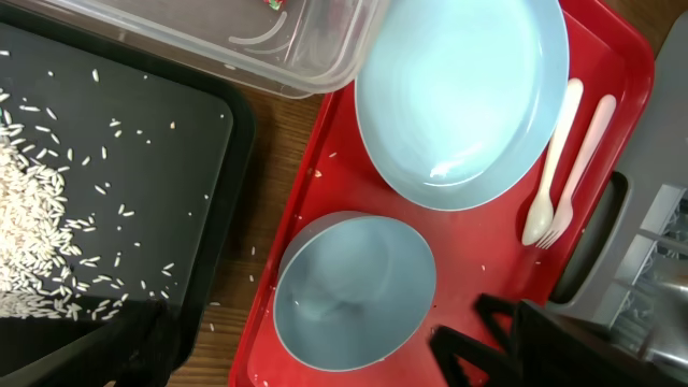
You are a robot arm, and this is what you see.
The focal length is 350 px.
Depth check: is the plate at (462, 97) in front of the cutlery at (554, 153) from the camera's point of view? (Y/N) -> Y.
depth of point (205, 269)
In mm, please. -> 239 mm.
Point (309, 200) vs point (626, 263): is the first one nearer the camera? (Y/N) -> Y.
